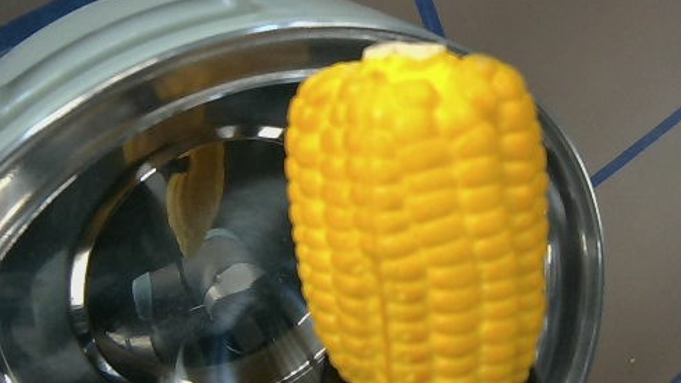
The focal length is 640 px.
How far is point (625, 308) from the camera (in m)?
0.479
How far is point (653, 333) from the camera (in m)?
0.505
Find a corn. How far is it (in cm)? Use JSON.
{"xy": [415, 166], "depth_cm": 10.7}
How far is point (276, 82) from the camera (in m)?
0.183
